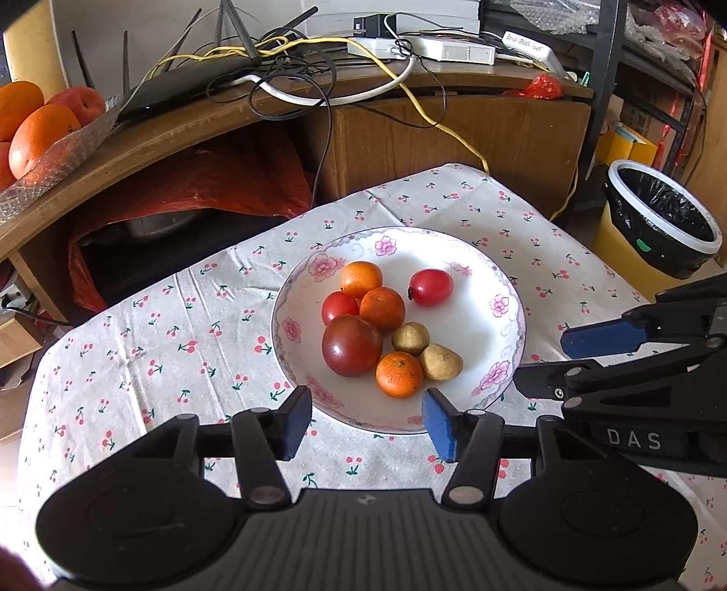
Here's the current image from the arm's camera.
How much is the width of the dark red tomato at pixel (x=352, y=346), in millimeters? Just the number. 40
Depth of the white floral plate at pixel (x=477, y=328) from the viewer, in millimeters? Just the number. 250
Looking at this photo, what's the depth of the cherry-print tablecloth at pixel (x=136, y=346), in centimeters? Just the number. 25.7
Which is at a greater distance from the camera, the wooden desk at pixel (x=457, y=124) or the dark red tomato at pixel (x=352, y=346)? wooden desk
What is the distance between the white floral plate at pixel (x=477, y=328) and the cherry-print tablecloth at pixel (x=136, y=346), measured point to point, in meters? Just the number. 0.295
